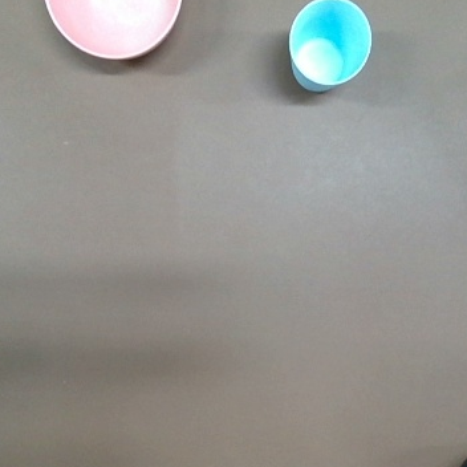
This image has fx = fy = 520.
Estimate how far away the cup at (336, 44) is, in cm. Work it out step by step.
Real size ≈ 8.3 cm
Opposite edges: (289, 44), (370, 44)
Size in the image = 370 - 289 = 81 px
Distance = focal length * real size / size in the image = 520 * 8.3 / 81 = 53.3 cm
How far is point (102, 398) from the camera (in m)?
0.618
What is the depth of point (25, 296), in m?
0.597
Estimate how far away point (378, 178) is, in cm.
57.4
